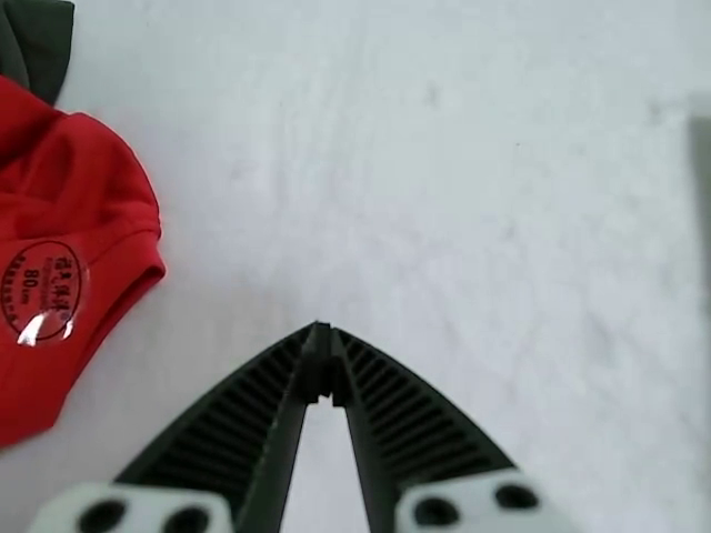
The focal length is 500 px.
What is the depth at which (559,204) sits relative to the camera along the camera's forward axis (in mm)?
174

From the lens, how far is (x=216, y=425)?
0.302 ft

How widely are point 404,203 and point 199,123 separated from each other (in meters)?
0.086

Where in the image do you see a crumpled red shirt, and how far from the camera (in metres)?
(54,257), 0.164 metres

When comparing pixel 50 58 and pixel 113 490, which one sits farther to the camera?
pixel 50 58

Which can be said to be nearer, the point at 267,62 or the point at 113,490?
the point at 113,490

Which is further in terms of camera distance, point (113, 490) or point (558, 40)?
point (558, 40)

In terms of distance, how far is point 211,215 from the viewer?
184 millimetres

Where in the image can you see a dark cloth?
(33, 46)

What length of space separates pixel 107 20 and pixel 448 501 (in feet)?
0.748

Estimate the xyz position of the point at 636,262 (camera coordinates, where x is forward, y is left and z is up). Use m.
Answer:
(0.166, -0.093, 0.001)

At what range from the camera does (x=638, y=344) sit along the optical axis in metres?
0.160

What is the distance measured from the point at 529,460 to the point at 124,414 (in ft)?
0.429

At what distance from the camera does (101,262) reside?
16.5 cm

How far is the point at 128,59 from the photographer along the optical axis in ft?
0.673

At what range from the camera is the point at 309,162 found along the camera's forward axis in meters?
0.186

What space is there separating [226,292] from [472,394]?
0.295 ft

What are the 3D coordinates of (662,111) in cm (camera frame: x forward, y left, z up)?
(17.9, -10.9, 5.5)

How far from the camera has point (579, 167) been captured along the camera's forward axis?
0.579 ft
